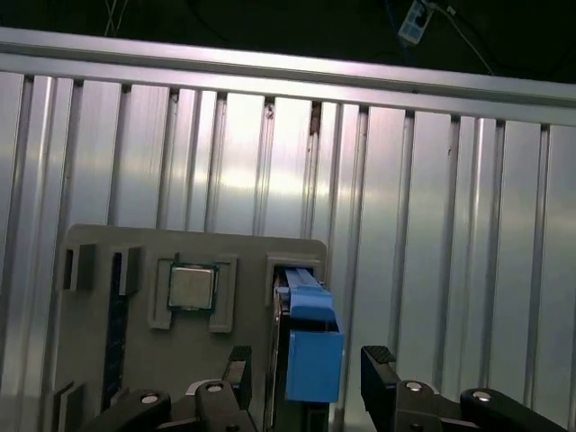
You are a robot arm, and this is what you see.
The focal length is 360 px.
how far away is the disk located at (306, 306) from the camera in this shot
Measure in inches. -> 5.3 inches.
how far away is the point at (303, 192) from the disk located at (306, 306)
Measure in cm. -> Approximately 17.5 centimetres.
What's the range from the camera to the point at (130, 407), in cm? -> That's 9.9 centimetres.
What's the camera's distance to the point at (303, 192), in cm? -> I'd estimate 29.9 centimetres.
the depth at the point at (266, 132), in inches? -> Roughly 11.9 inches.
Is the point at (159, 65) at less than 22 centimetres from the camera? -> No.
